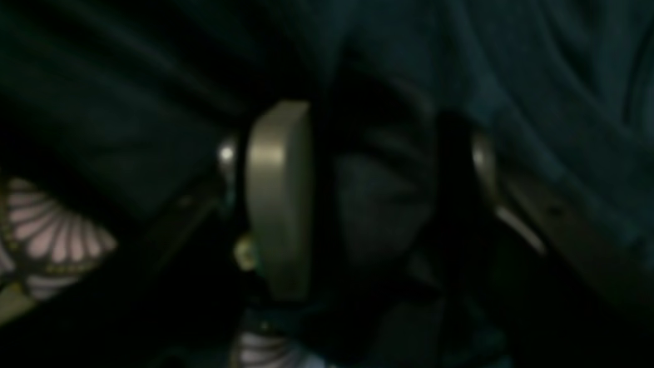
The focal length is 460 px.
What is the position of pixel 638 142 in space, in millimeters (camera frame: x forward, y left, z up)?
(98, -72, 9)

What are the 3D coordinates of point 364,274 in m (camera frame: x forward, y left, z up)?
(0.101, -0.009, -0.020)

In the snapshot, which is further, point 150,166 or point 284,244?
point 150,166

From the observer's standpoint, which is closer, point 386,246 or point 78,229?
point 386,246

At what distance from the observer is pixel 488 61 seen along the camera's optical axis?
101mm

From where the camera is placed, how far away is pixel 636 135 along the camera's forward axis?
98 mm

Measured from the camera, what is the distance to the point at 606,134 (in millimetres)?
99

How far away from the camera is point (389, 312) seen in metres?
0.10

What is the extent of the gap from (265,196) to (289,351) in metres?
0.05

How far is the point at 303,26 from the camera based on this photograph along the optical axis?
0.10 m

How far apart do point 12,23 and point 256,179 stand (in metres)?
0.07

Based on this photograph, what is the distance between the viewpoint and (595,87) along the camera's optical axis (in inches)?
3.90

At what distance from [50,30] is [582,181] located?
12.7 cm

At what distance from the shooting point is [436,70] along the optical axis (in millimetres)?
102

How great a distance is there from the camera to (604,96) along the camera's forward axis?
99 millimetres

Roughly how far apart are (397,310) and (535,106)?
5.6cm

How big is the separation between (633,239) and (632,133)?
24 millimetres

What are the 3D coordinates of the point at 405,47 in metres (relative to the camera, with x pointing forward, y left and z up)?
(0.102, -0.018, 0.031)

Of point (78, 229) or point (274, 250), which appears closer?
point (274, 250)

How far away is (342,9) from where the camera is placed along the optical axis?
0.335ft
